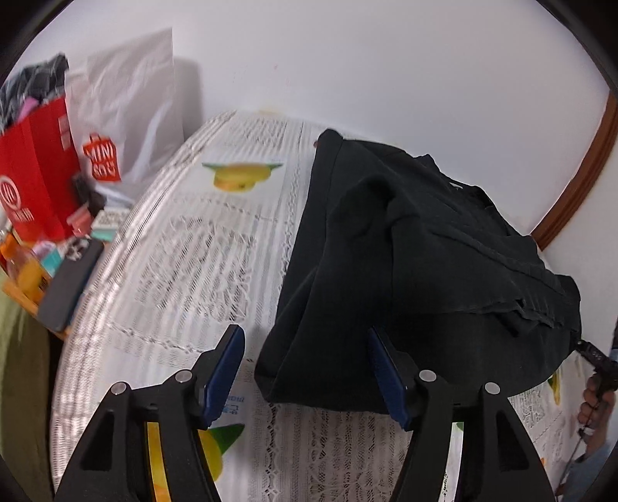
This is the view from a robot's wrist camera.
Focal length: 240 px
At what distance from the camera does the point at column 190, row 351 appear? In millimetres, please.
114
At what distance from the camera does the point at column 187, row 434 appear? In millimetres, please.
46
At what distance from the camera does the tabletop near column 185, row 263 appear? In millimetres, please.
145
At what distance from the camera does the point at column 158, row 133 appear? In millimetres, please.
278
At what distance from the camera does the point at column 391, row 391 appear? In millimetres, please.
76
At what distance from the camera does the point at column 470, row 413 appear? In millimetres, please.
56
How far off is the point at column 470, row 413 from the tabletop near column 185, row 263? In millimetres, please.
174
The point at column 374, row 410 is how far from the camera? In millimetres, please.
109
